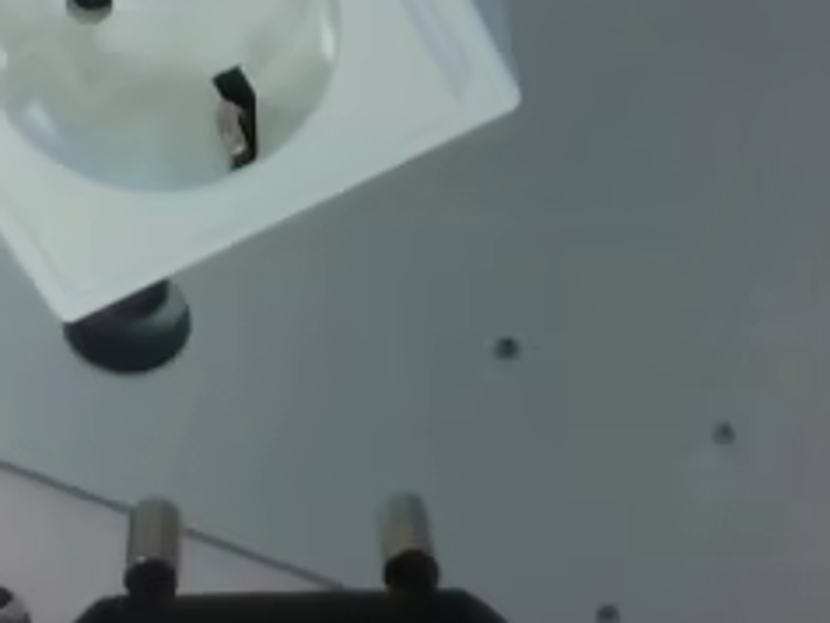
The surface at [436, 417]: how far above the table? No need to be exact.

Relative to the table, the height of the surface at [436, 417] is 0 millimeters.

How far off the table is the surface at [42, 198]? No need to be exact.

Measured up from the table, the surface at [42, 198] is at 50 millimeters.

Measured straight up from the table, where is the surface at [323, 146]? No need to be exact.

The surface at [323, 146] is 52 millimeters above the table.

